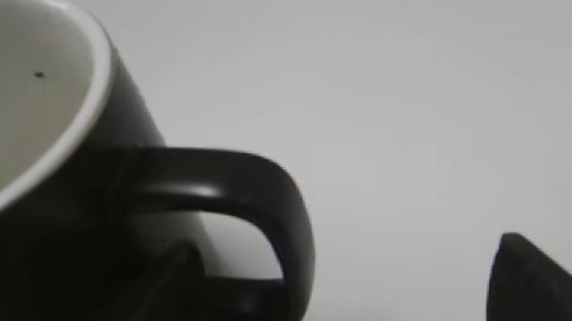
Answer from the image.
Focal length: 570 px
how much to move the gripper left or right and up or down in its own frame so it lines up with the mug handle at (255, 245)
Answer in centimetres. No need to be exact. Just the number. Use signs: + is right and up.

(-3, -2)

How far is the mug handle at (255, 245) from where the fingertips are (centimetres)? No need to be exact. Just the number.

6

